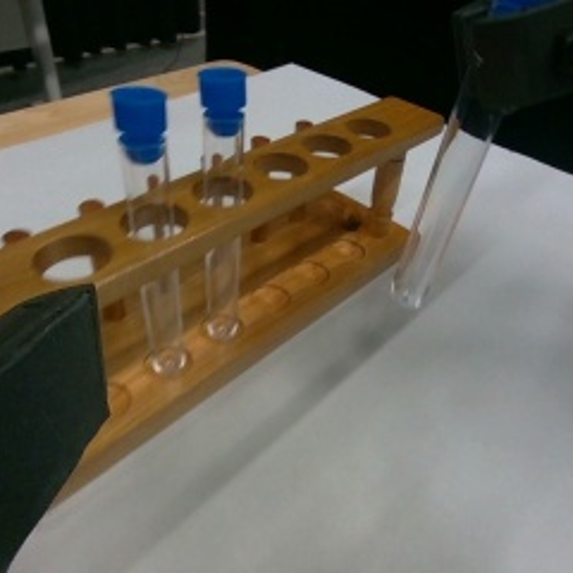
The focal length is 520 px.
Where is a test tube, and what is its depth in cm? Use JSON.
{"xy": [142, 101], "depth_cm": 14.9}
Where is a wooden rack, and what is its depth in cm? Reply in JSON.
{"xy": [323, 242], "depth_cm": 29.2}
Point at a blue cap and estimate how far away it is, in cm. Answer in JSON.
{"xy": [220, 79], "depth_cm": 16.8}
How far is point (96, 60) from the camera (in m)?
2.176
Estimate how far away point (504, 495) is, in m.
0.203
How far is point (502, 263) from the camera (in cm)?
31.9
